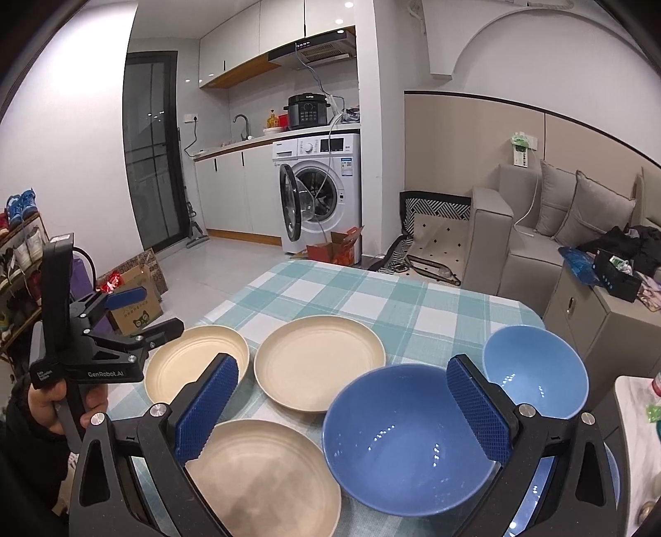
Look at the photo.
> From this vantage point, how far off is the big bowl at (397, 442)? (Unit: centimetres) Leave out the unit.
24.1
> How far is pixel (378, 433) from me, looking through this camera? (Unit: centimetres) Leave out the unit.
24.3
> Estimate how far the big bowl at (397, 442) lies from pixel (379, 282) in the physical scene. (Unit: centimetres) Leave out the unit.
38.8
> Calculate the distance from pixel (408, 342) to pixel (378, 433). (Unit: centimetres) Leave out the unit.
19.4
